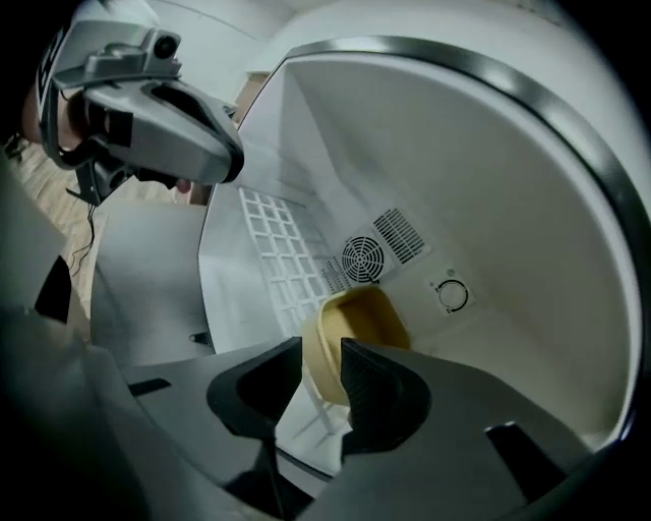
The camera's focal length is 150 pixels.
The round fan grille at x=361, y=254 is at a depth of 26.2 cm.
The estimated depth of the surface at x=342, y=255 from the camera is 29.2 cm.
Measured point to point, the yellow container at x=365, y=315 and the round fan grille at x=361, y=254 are 10.2 cm apart.
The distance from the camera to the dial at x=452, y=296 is 17.4 cm.
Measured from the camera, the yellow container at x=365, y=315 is 22.9 cm away.
